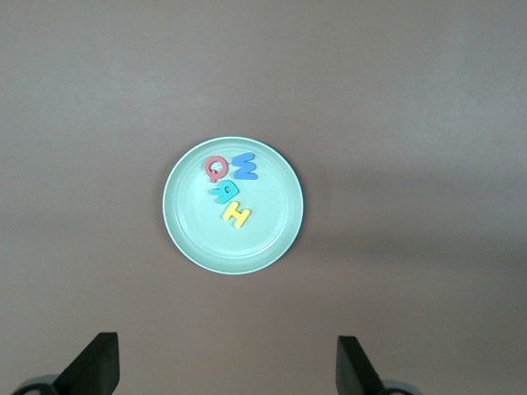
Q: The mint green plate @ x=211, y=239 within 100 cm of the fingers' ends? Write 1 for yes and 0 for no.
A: 1
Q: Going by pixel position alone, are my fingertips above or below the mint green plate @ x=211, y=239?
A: below
